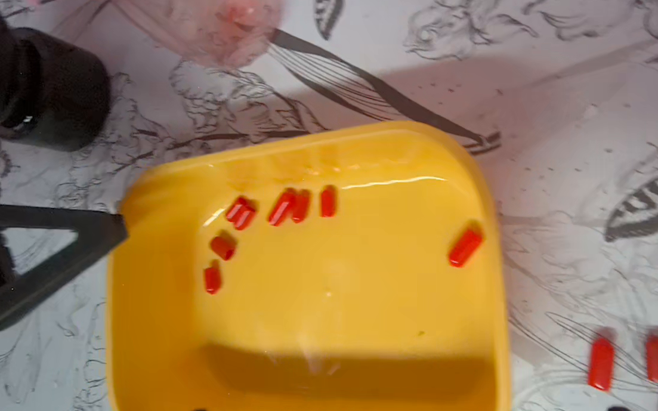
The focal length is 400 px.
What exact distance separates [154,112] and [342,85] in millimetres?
180

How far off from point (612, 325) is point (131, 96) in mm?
409

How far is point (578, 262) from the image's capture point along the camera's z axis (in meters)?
0.202

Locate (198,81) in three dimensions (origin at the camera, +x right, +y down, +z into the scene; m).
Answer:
(-0.102, -0.095, 0.358)

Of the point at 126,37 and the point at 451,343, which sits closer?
the point at 451,343

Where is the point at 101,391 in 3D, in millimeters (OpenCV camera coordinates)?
(-186, 147, 386)

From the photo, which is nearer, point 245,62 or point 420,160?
point 420,160

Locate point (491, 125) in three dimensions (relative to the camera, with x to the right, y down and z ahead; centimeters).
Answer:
(10.0, -4.6, 23.2)

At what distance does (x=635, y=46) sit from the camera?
19.4 cm

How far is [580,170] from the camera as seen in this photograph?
0.670 feet

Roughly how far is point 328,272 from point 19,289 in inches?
6.13

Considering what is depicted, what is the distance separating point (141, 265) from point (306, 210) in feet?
0.372

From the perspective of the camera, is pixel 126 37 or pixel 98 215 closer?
pixel 98 215

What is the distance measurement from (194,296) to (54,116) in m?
0.188

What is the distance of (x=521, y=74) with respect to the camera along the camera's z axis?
22.5 cm

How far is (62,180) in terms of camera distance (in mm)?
434

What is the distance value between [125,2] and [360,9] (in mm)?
143

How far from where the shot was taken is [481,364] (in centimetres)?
22.3

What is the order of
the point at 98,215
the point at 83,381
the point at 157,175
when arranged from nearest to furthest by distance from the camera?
the point at 98,215 < the point at 157,175 < the point at 83,381

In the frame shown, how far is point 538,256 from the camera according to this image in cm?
21.3

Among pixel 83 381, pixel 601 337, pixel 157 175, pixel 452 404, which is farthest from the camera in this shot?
pixel 83 381

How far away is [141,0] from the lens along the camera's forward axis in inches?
10.39

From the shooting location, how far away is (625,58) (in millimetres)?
197
